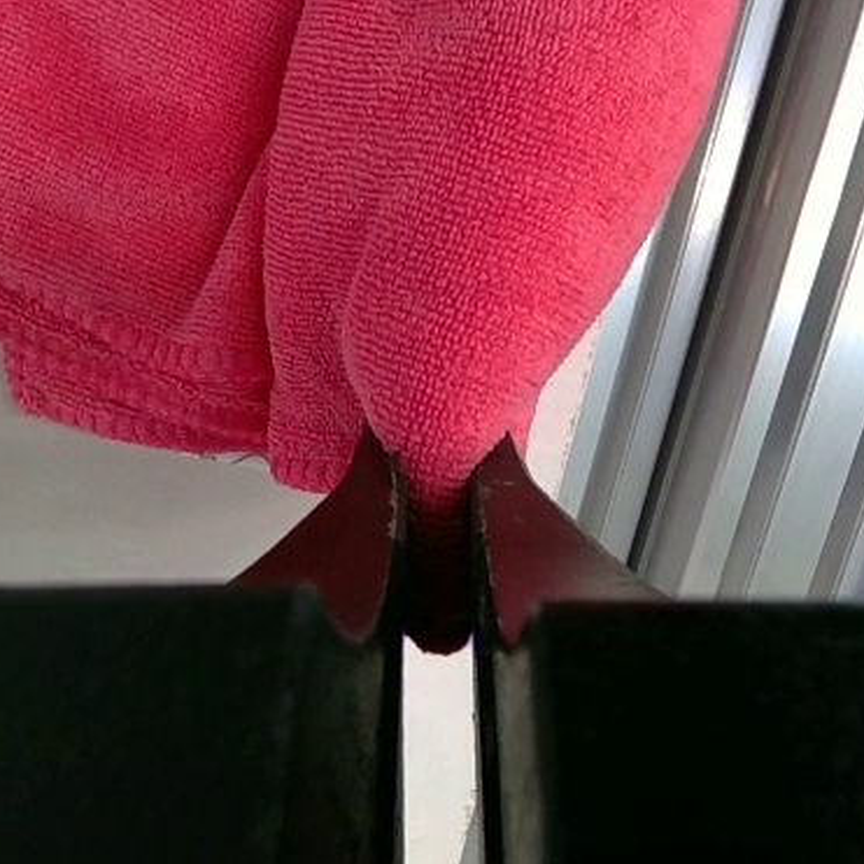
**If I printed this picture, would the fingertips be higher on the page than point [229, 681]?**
yes

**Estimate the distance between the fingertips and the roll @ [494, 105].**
around 0.057 metres

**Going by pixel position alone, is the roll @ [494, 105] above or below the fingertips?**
above

